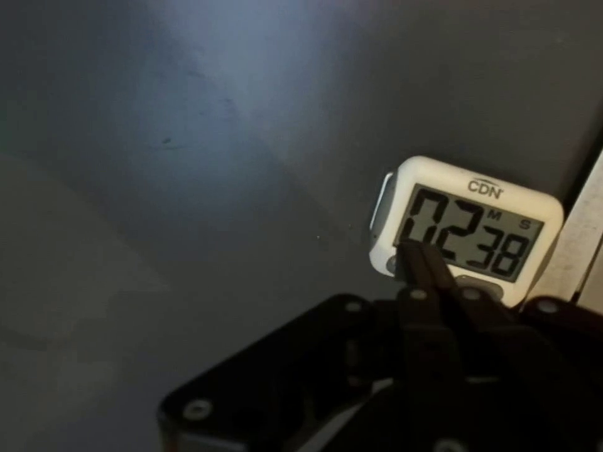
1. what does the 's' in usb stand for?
serial
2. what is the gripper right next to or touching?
the cdn timer
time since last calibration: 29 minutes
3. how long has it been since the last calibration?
it's been 29 minutes since the last calibration.
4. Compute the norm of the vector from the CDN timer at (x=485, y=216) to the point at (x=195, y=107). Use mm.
156
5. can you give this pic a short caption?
black gripper at a digital timer
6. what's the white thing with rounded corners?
a digital timer
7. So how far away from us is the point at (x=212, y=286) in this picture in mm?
278
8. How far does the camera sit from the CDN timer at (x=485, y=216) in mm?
210
